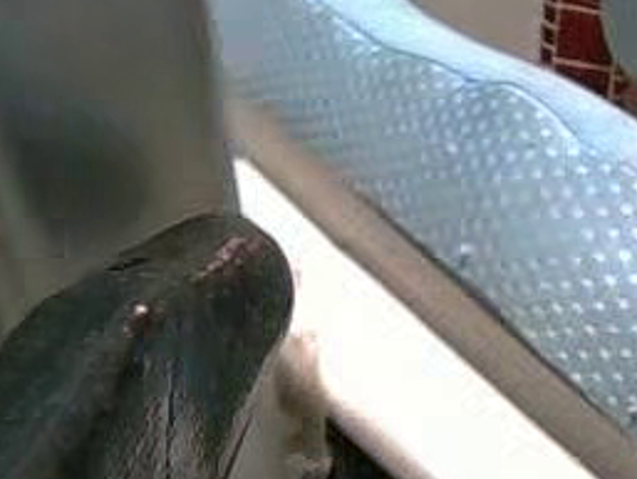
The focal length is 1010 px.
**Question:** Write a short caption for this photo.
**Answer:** Dark rounded object beside a dotted blue surface

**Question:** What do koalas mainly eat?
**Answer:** Koalas mainly eat eucalyptus leaves.

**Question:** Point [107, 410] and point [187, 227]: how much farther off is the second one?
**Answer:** Around 3.1 centimetres.

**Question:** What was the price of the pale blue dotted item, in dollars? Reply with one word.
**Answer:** Unknown

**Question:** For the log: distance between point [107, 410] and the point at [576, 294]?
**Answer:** Around 23.4 centimetres.

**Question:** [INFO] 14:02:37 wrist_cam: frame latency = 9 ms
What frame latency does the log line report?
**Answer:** 9 ms

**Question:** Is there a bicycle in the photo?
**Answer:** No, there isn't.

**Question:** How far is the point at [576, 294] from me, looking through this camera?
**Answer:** Around 28.6 centimetres.

